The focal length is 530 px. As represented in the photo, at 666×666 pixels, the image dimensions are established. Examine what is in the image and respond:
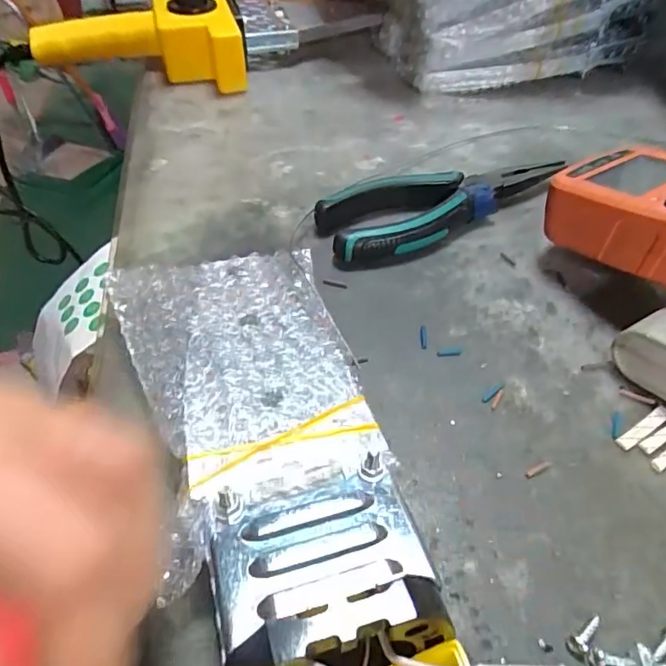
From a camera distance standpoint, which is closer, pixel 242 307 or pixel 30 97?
pixel 242 307

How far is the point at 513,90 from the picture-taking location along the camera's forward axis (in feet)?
1.381

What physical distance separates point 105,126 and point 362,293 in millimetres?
1994

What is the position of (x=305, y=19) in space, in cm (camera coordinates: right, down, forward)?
(-2.4, -27.1, 45.7)

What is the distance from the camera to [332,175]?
0.340 m

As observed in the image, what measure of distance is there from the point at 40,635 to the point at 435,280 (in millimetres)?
228

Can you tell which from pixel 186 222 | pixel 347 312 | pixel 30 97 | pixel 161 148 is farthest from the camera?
pixel 30 97

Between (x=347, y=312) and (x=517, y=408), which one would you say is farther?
(x=347, y=312)

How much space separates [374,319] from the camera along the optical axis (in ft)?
0.839

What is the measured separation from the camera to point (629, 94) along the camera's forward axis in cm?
42.0

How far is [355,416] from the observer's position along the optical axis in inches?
7.32

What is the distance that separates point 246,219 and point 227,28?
18.7 cm

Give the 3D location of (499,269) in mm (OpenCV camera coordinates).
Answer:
(88, -33, 279)

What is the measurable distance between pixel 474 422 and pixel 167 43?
38.0 cm

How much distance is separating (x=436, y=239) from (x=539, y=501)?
0.482 ft

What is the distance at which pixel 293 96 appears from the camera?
42.2 cm

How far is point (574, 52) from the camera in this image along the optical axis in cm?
41.0

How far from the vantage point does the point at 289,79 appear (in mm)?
443

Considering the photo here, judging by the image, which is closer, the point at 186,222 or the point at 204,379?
the point at 204,379

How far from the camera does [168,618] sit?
0.165 meters

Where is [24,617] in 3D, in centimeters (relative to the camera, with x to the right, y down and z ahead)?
(-5.1, 4.7, 8.7)

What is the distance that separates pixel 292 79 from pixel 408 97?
0.326 feet

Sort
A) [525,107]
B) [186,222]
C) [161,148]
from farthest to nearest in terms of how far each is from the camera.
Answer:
[525,107] > [161,148] > [186,222]
